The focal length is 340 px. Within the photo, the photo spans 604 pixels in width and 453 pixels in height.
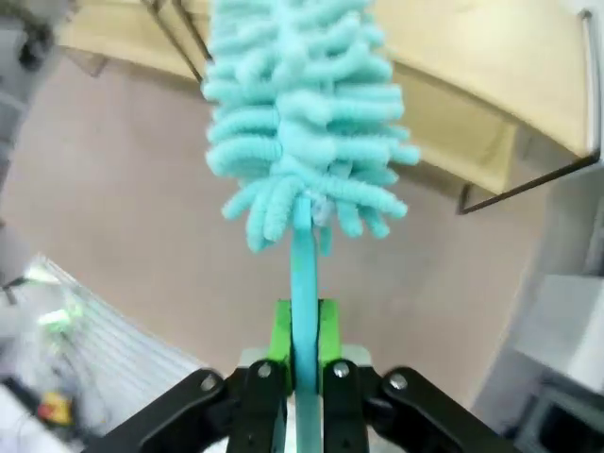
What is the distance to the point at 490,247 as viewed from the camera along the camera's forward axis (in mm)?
554

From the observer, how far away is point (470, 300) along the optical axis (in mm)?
551

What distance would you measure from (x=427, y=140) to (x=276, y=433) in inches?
16.35

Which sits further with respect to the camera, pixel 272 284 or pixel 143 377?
pixel 143 377

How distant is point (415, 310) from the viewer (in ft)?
1.831

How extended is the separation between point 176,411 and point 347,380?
0.051m

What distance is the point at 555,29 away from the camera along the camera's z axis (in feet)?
0.772

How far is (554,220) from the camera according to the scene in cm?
137.4

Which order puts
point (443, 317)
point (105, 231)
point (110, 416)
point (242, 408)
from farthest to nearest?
point (110, 416) → point (105, 231) → point (443, 317) → point (242, 408)

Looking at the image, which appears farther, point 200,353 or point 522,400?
point 522,400

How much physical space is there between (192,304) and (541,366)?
5.543 feet

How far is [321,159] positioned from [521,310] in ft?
5.511

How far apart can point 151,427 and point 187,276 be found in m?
0.541

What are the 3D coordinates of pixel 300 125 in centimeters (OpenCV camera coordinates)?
(-0.1, -3.5, 10.5)

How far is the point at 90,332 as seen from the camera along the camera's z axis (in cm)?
74.8

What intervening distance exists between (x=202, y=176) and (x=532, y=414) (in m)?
1.802

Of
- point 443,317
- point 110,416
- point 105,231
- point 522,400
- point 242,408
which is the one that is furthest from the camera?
point 522,400

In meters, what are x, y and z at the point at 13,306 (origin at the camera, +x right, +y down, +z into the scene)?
(-0.675, 0.169, 0.575)

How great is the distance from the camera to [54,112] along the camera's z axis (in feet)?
2.117

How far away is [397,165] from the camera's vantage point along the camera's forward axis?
0.575 metres

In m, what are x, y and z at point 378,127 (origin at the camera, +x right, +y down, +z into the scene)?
(0.026, -0.036, 0.110)

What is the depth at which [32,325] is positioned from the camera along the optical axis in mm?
640

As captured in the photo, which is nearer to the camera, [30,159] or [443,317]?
[443,317]
